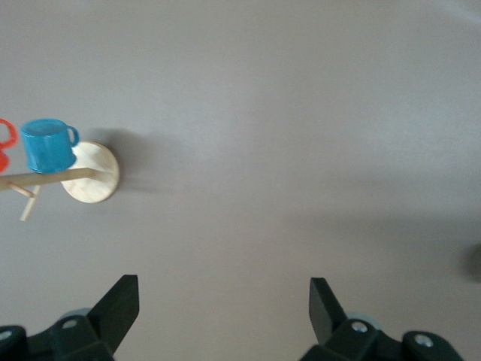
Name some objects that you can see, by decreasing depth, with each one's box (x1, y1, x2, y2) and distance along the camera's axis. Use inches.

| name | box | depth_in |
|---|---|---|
| wooden mug rack | [0, 141, 119, 221] | 23.6 |
| blue mug | [21, 119, 80, 174] | 18.1 |
| red mug | [0, 119, 18, 173] | 15.4 |

